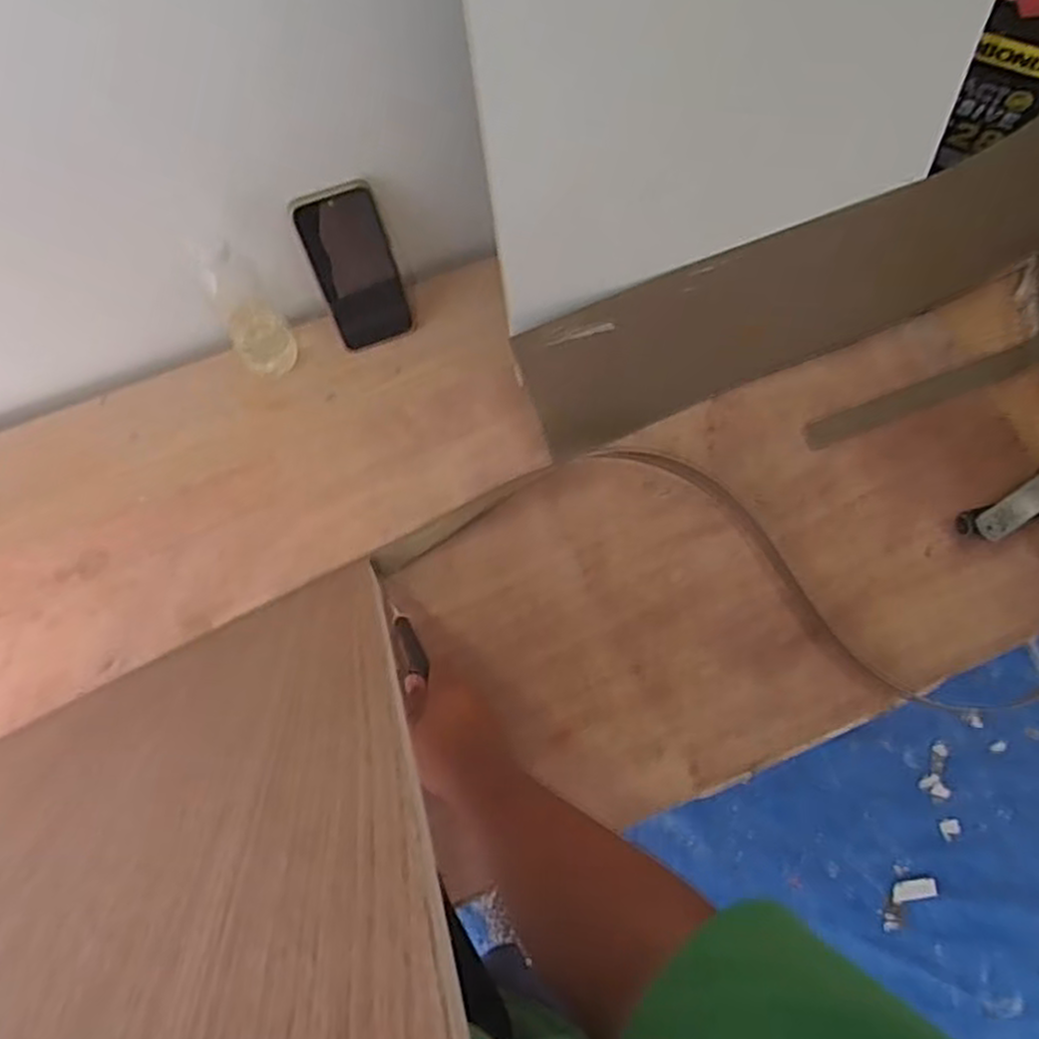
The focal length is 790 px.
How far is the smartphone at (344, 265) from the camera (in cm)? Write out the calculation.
Edges: (325, 189), (379, 343)
Actual size across the view ~ 16.4 cm
Apparent size = sqrt((379 - 325)**2 + (343 - 189)**2) = 163 px
Depth = focal length * actual size / apparent size = 790 * 16.4 / 163 = 79.5 cm
